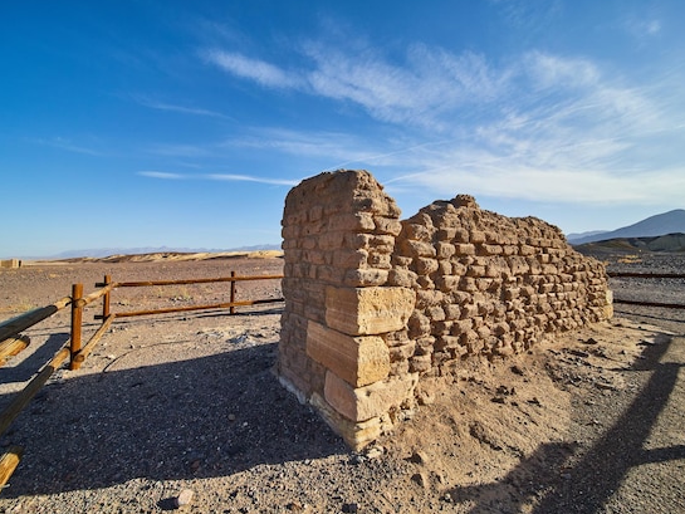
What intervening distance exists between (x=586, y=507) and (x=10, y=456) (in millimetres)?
4186

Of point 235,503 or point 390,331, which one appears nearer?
point 235,503

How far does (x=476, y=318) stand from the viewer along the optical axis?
14.5ft

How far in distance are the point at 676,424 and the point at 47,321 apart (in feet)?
39.9

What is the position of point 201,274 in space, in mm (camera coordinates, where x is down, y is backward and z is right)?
(1087, -19563, -8566)

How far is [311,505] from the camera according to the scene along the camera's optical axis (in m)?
2.56

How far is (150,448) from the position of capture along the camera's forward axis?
126 inches

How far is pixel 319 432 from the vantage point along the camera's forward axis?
3424 millimetres

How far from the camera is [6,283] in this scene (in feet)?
49.3

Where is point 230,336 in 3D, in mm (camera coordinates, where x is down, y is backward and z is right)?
(1675, -6803, -2363)

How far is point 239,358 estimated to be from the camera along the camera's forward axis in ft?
17.7

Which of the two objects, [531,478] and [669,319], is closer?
[531,478]

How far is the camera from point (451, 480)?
283 centimetres

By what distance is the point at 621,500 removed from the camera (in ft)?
8.70

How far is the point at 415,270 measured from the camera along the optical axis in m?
3.83

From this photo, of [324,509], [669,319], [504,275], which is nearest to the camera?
[324,509]

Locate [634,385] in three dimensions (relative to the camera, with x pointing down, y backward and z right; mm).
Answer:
(1699, -4463, 3848)

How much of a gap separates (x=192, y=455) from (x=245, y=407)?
87 cm

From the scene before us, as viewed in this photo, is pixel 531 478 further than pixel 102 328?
No

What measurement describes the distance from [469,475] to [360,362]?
1.33 m

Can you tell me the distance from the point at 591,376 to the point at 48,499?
620cm

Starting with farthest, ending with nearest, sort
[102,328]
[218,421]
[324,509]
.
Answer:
[102,328] → [218,421] → [324,509]

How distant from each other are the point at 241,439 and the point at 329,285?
184 cm
